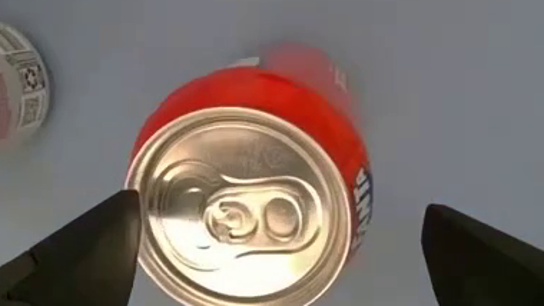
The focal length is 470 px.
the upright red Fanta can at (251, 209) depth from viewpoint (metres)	0.116
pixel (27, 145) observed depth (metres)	0.231
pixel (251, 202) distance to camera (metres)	0.116
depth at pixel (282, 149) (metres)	0.111
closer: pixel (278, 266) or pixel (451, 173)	pixel (278, 266)
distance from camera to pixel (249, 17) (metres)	0.207
